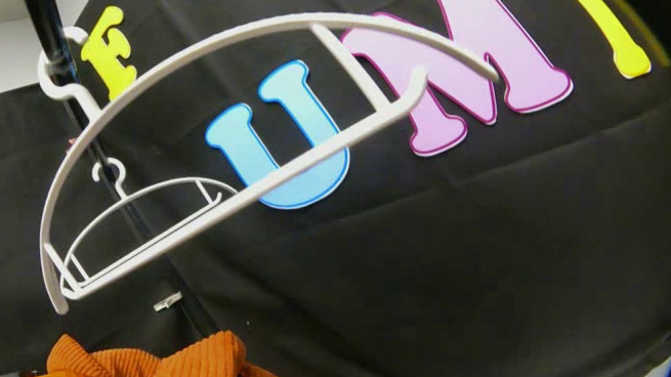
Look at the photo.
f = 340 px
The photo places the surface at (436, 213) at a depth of 652 mm.
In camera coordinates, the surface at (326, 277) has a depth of 797 mm.
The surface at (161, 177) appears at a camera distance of 874 mm.
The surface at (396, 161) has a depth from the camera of 643 mm.
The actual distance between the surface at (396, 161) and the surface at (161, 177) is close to 676 mm.
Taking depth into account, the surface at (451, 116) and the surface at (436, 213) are 217 mm apart.
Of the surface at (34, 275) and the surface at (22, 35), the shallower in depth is the surface at (34, 275).
